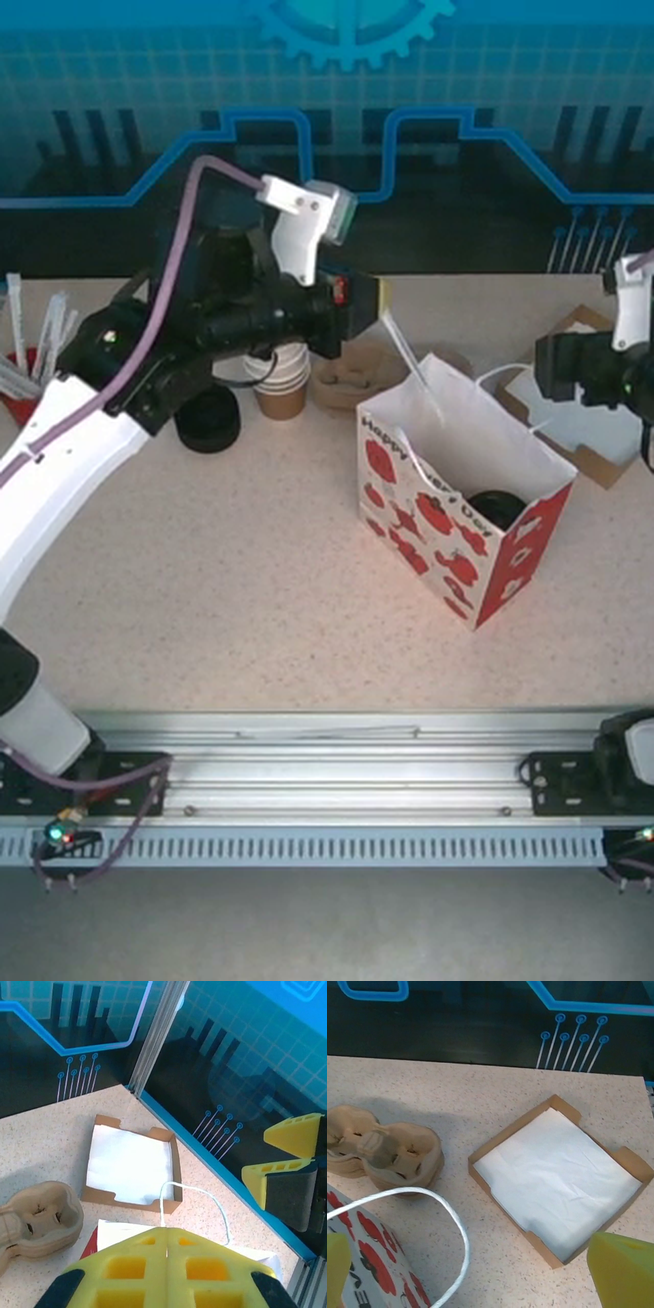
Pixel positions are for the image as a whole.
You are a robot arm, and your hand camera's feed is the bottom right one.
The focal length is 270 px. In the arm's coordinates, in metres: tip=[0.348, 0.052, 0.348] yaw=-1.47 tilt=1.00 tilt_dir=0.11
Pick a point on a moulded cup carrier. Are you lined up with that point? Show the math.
Moulded cup carrier: pixel (374, 1148)
Going straight down, the gripper lands at: (473, 1291)
Offset right in the picture ≈ -0.143 m
Offset up in the picture ≈ 0.186 m
Picture right, in the arm's axes = (cos(yaw), sin(yaw)) = (cos(-1.47), sin(-1.47)) = (0.101, -0.995)
Picture up, in the arm's axes = (-sin(yaw), cos(yaw)) = (0.995, 0.101)
Move = offset right * picture right + offset up * picture up = -0.143 * (0.101, -0.995) + 0.186 * (0.995, 0.101) = (0.171, 0.161) m
Goal = tip + move = (0.348, 0.052) + (0.171, 0.161) = (0.519, 0.213) m
Length of the move = sqrt(0.171^2 + 0.161^2) = 0.235 m
Lined up (within 0.02 m)? 0.235 >= 0.02, so no
